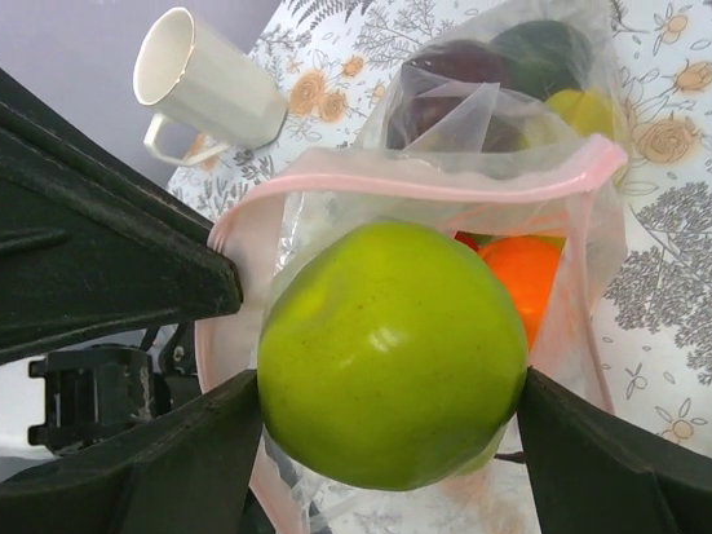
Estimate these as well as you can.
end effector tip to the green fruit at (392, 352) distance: 1.6 inches.
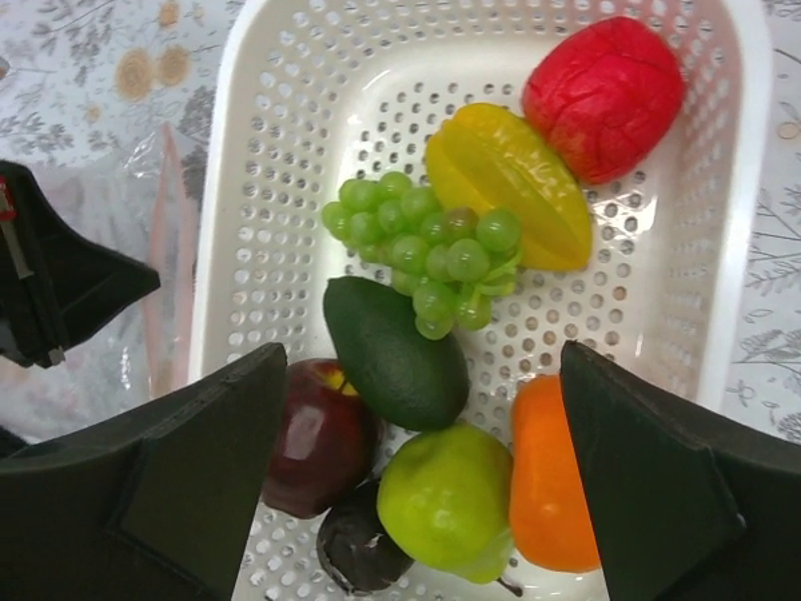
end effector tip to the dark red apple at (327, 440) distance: 5.5 inches.
